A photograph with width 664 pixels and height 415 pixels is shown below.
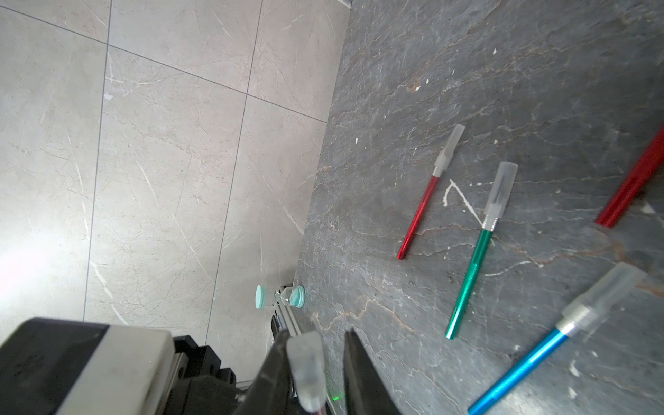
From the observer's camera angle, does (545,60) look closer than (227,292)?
Yes

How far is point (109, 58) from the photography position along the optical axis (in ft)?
1.408

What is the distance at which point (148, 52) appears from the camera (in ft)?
1.468

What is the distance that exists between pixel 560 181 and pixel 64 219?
0.721 metres

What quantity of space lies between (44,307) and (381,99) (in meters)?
0.741

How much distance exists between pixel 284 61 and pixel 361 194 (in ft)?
1.248

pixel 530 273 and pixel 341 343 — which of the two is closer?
pixel 530 273

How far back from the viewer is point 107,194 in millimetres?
468

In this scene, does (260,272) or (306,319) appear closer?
(306,319)

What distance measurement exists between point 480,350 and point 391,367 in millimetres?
110

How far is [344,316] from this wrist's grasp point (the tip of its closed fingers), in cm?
28.4

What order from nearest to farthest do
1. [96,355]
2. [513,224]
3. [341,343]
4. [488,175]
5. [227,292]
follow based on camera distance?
[96,355] → [513,224] → [488,175] → [341,343] → [227,292]

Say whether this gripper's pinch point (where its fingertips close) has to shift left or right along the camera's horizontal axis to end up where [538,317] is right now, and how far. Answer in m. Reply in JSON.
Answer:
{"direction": "right", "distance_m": 0.147}

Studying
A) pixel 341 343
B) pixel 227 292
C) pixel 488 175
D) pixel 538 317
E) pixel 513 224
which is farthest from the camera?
pixel 227 292

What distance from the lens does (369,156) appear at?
356 mm

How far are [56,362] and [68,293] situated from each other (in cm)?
60.8

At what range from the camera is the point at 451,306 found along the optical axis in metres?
0.210

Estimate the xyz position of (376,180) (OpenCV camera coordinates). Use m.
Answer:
(0.081, -0.036, 0.333)

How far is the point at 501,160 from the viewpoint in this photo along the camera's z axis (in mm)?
190

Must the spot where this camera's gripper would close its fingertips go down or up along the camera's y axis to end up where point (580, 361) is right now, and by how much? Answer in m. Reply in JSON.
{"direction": "down", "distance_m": 0.033}

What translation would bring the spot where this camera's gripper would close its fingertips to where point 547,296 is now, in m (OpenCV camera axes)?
(0.150, 0.004, 0.058)

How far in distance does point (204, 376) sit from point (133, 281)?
1.696ft

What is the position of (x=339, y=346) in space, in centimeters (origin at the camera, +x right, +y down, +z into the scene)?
(3.1, 19.9, 35.7)

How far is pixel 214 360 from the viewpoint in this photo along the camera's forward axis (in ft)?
0.592

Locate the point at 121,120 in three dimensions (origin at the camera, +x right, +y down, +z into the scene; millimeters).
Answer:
(-386, -158, 453)

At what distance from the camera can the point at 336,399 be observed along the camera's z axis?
0.345m

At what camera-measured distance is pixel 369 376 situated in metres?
0.069
